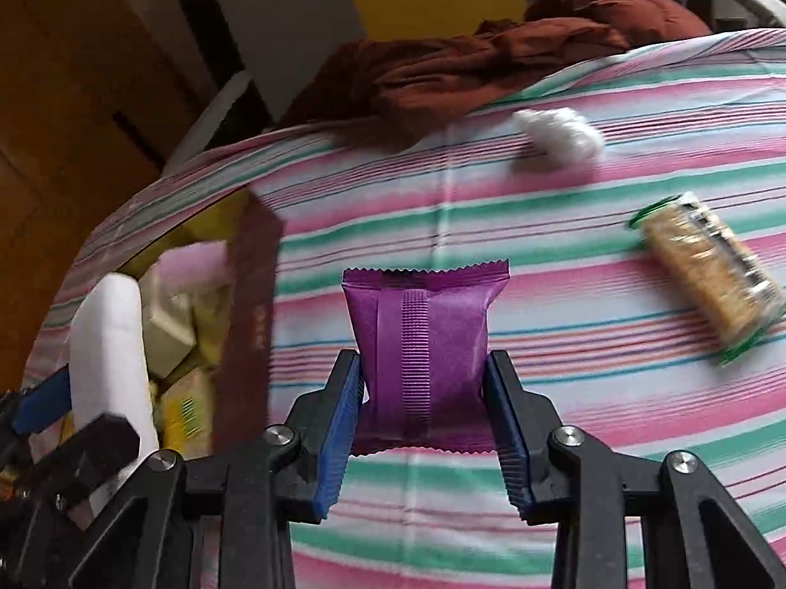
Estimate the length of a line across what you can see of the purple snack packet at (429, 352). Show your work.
True size ≈ 5.6 cm
Edge pixels: (425, 270), (435, 449)
Apparent size = √((435 - 425)² + (449 - 270)²) = 179 px
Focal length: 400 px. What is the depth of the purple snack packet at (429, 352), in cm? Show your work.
Distance = focal length · true size / apparent size = 400 · 5.6 / 179 = 12.5 cm
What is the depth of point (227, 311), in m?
0.24
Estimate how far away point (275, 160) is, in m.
0.45
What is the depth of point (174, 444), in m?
0.22
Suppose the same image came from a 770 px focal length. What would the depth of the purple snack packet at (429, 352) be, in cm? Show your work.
Distance = focal length · true size / apparent size = 770 · 5.6 / 179 = 24.1 cm
